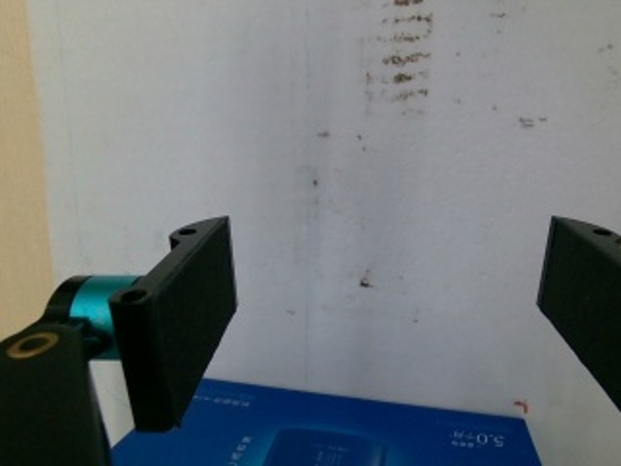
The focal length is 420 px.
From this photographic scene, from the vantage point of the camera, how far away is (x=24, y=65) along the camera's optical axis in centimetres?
33.5

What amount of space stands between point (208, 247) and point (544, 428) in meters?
0.28

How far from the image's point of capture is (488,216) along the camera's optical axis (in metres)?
0.26

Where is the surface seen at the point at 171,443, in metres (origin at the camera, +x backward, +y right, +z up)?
(-0.253, -0.080, -0.123)

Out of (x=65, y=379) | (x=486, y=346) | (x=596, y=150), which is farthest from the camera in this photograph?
(x=486, y=346)

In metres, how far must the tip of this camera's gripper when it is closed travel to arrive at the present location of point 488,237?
0.17

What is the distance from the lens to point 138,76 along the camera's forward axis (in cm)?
30.2

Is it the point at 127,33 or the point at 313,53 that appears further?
the point at 127,33

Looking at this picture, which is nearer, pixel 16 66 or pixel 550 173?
pixel 550 173

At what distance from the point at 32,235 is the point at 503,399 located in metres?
0.38

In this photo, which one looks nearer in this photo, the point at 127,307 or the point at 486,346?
the point at 127,307

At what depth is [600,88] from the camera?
0.755 ft

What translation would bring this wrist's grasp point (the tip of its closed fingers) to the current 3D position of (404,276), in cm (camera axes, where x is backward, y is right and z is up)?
(-16.5, 4.2, -2.2)

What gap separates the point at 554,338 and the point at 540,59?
0.575ft

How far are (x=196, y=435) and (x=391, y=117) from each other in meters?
0.23

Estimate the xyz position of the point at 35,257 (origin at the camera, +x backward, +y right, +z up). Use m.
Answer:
(-0.363, -0.221, -0.020)

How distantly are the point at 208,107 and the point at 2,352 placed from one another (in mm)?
249

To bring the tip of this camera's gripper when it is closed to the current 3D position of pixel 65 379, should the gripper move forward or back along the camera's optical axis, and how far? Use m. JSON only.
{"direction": "back", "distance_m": 0.052}

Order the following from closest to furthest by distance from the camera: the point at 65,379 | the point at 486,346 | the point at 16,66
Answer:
the point at 65,379, the point at 486,346, the point at 16,66

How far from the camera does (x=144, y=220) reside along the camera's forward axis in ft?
1.05

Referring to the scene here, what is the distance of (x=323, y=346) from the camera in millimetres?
300

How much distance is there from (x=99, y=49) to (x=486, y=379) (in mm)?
350

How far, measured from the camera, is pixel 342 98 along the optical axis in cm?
26.9

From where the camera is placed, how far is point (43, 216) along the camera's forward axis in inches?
13.90

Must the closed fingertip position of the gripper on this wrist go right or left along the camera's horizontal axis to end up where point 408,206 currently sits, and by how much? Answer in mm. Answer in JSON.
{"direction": "right", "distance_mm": 43}

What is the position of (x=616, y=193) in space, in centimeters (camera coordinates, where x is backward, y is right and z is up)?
(-23.7, 18.5, 2.4)

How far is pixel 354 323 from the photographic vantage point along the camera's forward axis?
0.29m
